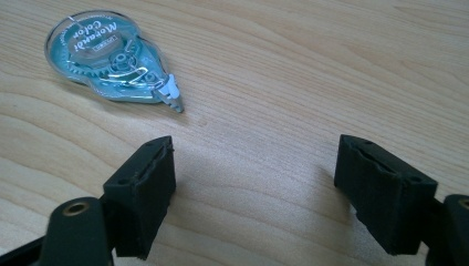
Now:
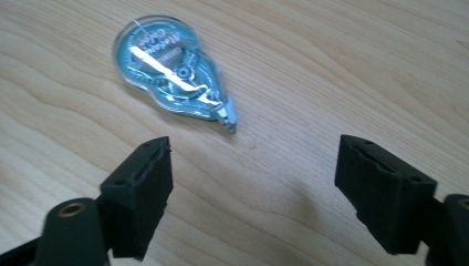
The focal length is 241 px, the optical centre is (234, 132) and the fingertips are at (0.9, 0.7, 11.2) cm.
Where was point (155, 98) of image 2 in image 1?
[95, 89]
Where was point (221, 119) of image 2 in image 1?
[164, 97]
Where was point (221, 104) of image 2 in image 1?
[162, 82]
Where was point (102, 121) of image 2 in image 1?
[36, 120]
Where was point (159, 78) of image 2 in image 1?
[98, 69]
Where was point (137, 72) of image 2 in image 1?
[75, 67]
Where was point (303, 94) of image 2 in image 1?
[252, 68]
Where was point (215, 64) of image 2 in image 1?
[156, 49]
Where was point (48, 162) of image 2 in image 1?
out of view
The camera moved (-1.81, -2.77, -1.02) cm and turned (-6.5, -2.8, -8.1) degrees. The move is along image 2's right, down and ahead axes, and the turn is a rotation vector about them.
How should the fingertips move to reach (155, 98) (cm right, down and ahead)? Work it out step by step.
In image 1: (95, 89)
Lens distortion: small
Corrected for the turn = (95, 89) rotated by (6.5, 2.8, 8.1) degrees = (116, 43)
Parallax in y = 43 - 98 = -55 px
Pixels from centre = 43 - 132 = -89 px
Depth = (focal length * move down - pixels from centre * move ahead) / parallax = (241 * (-2.77) - (-89) * (-1.02)) / (-55) = (-667.57 - 90.78) / (-55) = -758.35 / (-55) = 13.8 cm
Right of the camera = (x - centre x) * depth / focal length = (155 - 234) * 13.8 / 241 = -4.5 cm
Down from the camera = (y - centre y) * depth / focal length = (98 - 132) * 13.8 / 241 = -1.9 cm
Offset = (right, down, depth) - fingertips = (-4.5, -1.9, 13.8) - (0.9, 0.7, 11.2) = (-5.4, -2.6, 2.6) cm
Between the fingers? no
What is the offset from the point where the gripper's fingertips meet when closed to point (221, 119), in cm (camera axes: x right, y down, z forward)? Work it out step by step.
In image 1: (164, 97)
Lens distortion: small
Corrected for the turn = (164, 97) rotated by (6.5, 2.8, 8.1) degrees = (183, 60)
Parallax in y = 60 - 119 = -59 px
Pixels from centre = 60 - 132 = -72 px
Depth = (focal length * move down - pixels from centre * move ahead) / parallax = (241 * (-2.77) - (-72) * (-1.02)) / (-59) = (-667.57 - 73.44) / (-59) = -741.01 / (-59) = 12.6 cm
Right of the camera = (x - centre x) * depth / focal length = (221 - 234) * 12.6 / 241 = -0.7 cm
Down from the camera = (y - centre y) * depth / focal length = (119 - 132) * 12.6 / 241 = -0.7 cm
Offset = (right, down, depth) - fingertips = (-0.7, -0.7, 12.6) - (0.9, 0.7, 11.2) = (-1.6, -1.4, 1.4) cm
Between the fingers? no
